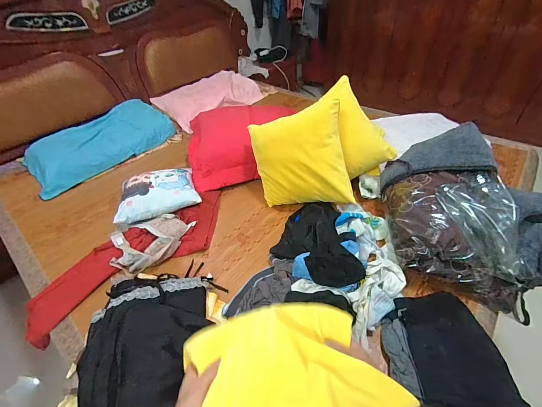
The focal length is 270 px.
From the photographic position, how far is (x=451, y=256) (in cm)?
70.1

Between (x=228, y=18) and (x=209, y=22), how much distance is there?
0.168m

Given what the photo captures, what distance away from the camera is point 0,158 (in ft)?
4.366

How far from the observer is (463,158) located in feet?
2.530

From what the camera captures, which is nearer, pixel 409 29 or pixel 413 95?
pixel 409 29

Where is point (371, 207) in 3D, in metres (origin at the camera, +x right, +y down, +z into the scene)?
(0.377, 0.014, 1.008)

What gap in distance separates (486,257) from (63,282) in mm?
1197

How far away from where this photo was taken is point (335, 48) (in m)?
2.383

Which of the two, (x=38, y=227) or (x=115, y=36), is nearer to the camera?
(x=38, y=227)

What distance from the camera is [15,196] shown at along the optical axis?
45.55 inches

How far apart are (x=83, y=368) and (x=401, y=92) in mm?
2591

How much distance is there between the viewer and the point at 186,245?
901 mm

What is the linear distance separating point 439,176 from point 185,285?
31.04 inches

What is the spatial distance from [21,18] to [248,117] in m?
1.202

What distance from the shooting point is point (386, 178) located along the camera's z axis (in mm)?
899

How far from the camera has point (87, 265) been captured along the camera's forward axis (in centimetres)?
84.9

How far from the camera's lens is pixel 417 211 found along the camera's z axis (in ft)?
2.419

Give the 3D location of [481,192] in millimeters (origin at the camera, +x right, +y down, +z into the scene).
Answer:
(563, -31, 715)

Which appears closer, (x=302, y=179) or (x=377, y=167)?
(x=302, y=179)

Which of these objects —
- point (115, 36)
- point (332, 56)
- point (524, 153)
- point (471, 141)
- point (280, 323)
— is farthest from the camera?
point (332, 56)

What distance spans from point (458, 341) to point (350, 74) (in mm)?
2386

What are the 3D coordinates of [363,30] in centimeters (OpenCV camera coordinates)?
(75.8, -141.4, 218.1)

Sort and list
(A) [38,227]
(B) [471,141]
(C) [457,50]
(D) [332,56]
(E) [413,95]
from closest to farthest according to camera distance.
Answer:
(B) [471,141]
(A) [38,227]
(C) [457,50]
(E) [413,95]
(D) [332,56]
